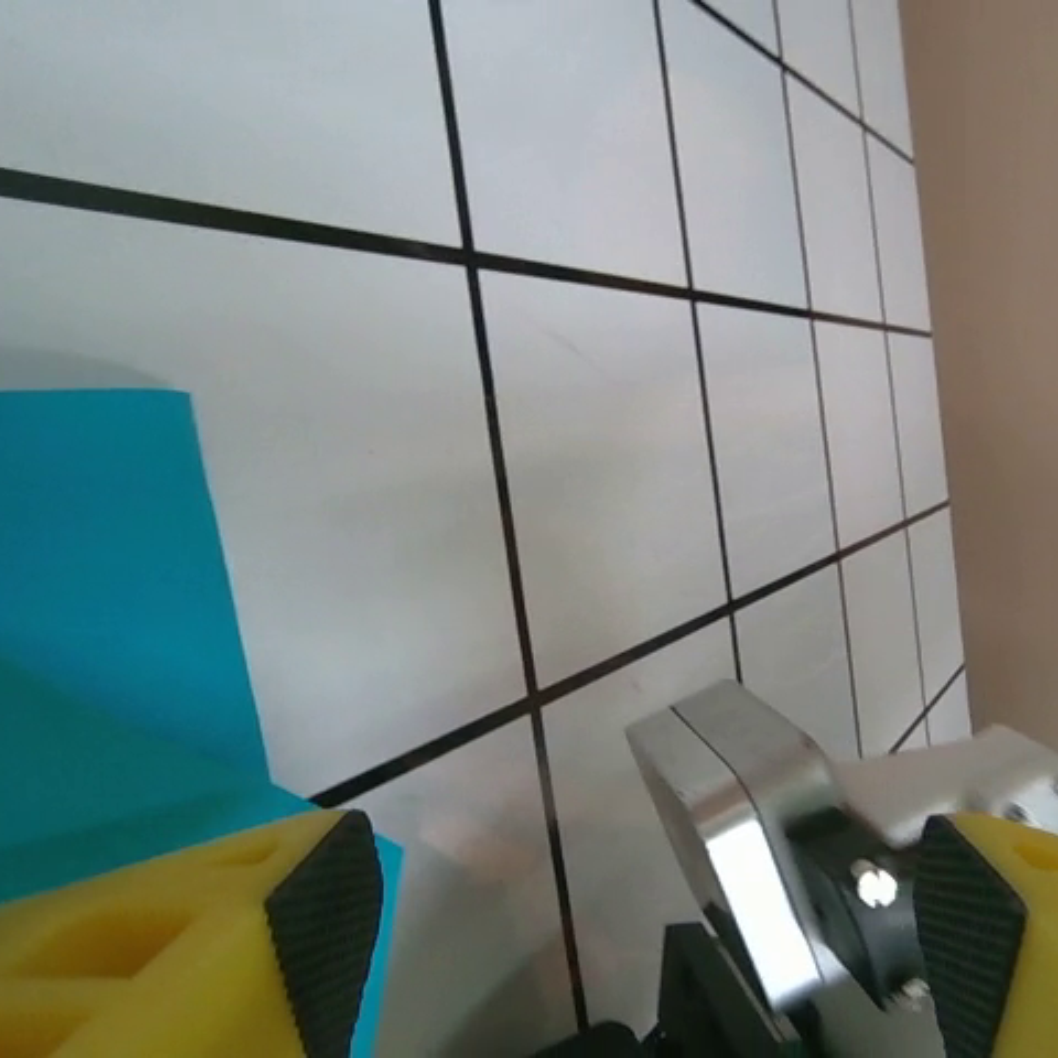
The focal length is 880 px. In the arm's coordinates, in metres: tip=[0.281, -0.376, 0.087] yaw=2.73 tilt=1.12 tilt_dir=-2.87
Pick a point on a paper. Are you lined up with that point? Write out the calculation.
Paper: pixel (67, 620)
Going straight down, the gripper lands at: (245, 796)
Gap right in the picture: about -0.026 m
Gap up in the picture: about 0.026 m
Picture right, in the arm's axes = (cos(yaw), sin(yaw)) = (cos(2.73), sin(2.73)) = (-0.916, 0.400)
Picture up, in the arm's axes = (-sin(yaw), cos(yaw)) = (-0.400, -0.916)
Move = gap right * picture right + gap up * picture up = -0.026 * (-0.916, 0.400) + 0.026 * (-0.400, -0.916) = (0.013, -0.034) m
New position = tip + move = (0.281, -0.376) + (0.013, -0.034) = (0.294, -0.410) m
Distance to move = sqrt(0.013^2 + (-0.034)^2) = 0.036 m
Lined up (within 0.02 m)? 0.036 >= 0.02, so no
